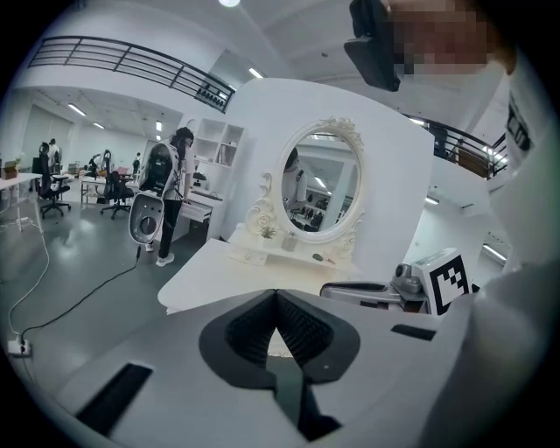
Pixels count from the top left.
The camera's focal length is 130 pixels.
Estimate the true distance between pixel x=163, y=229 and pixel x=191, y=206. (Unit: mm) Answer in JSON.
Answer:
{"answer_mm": 387}
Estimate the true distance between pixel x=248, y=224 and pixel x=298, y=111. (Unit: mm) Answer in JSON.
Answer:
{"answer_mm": 1707}
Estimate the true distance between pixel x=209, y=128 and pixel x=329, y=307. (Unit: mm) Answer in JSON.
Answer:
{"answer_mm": 2437}
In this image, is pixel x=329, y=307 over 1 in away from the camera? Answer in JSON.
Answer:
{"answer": true}
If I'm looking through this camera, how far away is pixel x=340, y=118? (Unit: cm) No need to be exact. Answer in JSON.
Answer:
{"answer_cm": 55}
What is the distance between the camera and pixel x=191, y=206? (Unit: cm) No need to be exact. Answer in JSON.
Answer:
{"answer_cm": 130}
